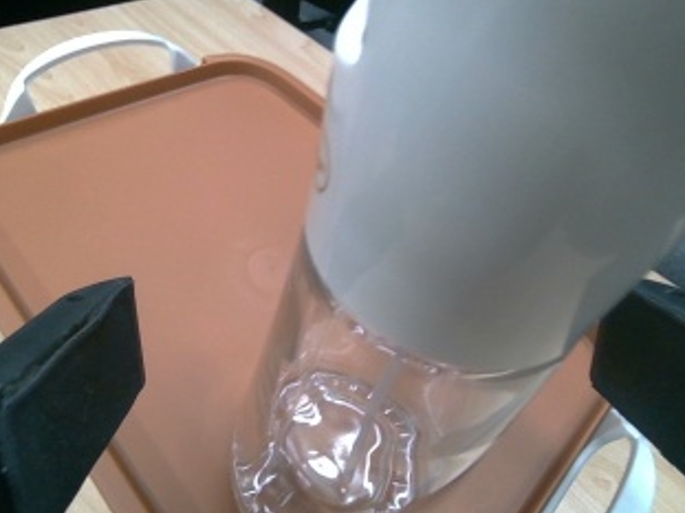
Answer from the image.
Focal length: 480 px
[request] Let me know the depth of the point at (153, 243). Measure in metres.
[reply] 0.187
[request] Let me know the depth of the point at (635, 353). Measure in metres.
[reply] 0.083
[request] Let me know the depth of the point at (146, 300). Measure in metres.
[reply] 0.171
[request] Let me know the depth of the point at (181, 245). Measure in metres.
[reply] 0.189
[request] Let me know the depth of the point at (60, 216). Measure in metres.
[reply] 0.186
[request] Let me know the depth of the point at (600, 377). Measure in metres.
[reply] 0.091
